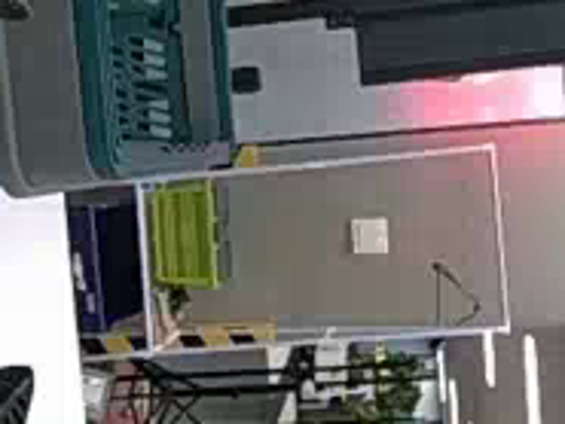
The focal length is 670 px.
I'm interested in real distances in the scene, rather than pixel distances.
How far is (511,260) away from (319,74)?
0.93m

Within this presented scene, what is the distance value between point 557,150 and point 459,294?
59.4 cm

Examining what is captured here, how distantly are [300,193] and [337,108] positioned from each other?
33.0 centimetres

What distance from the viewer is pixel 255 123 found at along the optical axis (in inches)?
93.91

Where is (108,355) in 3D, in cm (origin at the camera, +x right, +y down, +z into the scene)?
(-61.3, 50.6, 237.6)

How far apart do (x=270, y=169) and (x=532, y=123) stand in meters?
0.98

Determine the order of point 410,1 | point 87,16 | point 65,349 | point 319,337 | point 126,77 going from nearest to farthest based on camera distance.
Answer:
point 87,16
point 126,77
point 65,349
point 410,1
point 319,337

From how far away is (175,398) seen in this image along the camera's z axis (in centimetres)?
305.8

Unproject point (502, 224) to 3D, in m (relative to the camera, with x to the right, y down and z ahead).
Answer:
(0.755, 0.041, 2.259)

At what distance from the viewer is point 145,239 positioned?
2.05 m

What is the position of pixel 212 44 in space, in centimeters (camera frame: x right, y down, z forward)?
(-6.2, -15.0, 59.0)

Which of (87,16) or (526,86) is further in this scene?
(526,86)

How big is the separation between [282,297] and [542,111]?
112.2 centimetres

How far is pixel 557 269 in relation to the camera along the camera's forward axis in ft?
7.39

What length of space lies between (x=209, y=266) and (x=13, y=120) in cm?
178.5

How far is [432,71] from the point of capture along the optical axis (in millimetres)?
1650

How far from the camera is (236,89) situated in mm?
1865

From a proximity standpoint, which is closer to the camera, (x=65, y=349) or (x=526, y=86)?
(x=65, y=349)

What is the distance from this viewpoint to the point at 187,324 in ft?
7.95

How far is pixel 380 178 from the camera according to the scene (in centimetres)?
232.2

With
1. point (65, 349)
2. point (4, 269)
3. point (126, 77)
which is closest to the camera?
point (126, 77)

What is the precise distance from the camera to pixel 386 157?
2124 millimetres

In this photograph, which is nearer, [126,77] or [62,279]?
[126,77]
